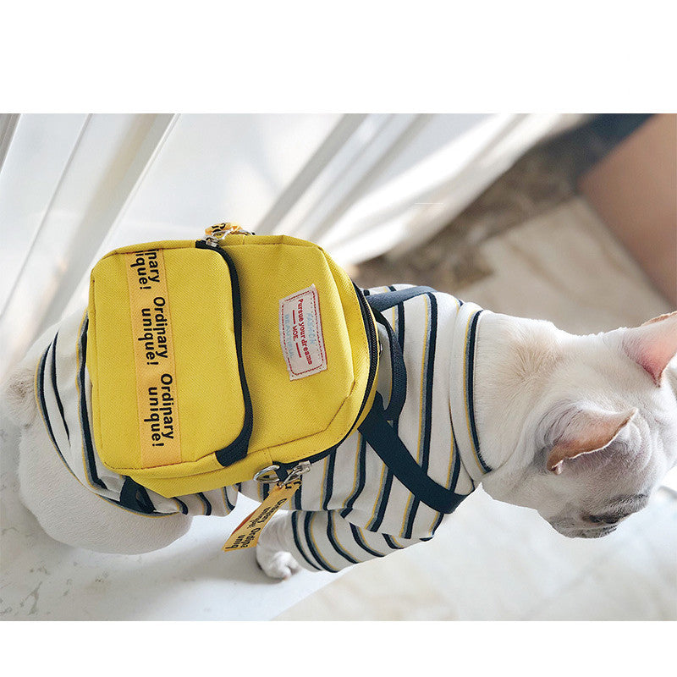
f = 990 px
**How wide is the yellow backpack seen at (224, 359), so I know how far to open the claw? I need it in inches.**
About 6.7 in across.

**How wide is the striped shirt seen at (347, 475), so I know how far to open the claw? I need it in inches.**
About 8.2 in across.

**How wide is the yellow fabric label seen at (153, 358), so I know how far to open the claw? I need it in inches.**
About 1.0 in across.

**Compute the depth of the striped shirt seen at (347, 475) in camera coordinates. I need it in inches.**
Its depth is about 29.2 in.

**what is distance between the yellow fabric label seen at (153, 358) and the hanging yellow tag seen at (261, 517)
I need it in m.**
I get 0.167 m.

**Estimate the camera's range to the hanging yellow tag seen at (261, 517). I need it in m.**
It's about 0.755 m away.

